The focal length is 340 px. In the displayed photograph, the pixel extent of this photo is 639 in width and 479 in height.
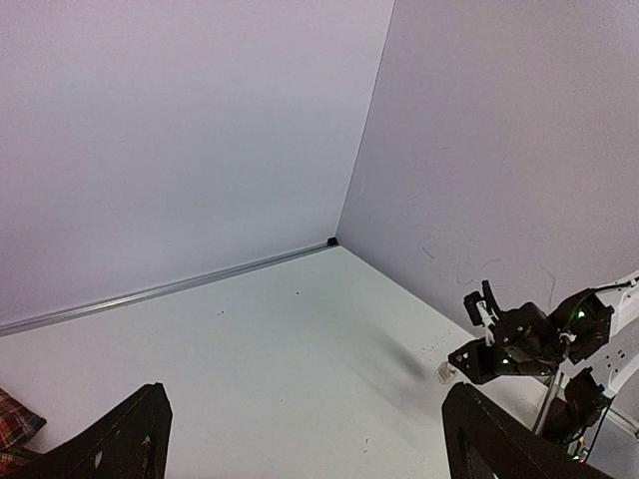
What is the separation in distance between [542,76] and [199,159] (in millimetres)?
736

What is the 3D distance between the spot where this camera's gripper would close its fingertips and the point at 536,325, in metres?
0.393

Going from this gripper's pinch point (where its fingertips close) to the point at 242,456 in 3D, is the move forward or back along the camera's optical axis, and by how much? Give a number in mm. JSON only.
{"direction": "forward", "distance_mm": 301}

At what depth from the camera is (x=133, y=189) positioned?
55.8 centimetres

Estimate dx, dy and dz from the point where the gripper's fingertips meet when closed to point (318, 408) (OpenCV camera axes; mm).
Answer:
(11, 230, 404)

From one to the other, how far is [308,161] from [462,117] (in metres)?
0.393

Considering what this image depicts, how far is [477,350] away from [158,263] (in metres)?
0.624

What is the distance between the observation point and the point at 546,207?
23.88 inches

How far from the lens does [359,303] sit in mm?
779

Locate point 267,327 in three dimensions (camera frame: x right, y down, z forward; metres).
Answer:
(-0.086, 0.185, 0.645)

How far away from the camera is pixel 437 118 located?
76.0 cm

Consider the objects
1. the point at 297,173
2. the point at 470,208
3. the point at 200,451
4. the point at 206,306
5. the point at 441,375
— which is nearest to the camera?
the point at 200,451

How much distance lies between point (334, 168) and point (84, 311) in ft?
2.320

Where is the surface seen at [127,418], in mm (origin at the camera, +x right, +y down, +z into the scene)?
(-49, 49, 72)

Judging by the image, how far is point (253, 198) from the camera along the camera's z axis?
76.9cm

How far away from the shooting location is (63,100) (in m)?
0.403

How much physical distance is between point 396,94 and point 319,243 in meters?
0.491

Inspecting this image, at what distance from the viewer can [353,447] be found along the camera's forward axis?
0.438 metres

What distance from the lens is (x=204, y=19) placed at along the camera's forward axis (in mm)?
492

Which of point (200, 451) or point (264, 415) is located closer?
point (200, 451)

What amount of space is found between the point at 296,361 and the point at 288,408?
10.6 cm

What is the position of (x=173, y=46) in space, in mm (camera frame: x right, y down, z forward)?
(-232, -315, 482)

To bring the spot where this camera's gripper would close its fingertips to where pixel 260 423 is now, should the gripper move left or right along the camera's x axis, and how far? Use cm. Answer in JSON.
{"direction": "left", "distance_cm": 7.6}

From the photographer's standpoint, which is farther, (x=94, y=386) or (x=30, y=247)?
(x=30, y=247)

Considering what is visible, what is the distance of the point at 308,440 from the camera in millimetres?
439

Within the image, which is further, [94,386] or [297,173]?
[297,173]

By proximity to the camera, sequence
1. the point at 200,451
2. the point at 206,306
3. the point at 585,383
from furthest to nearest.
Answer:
the point at 206,306, the point at 585,383, the point at 200,451
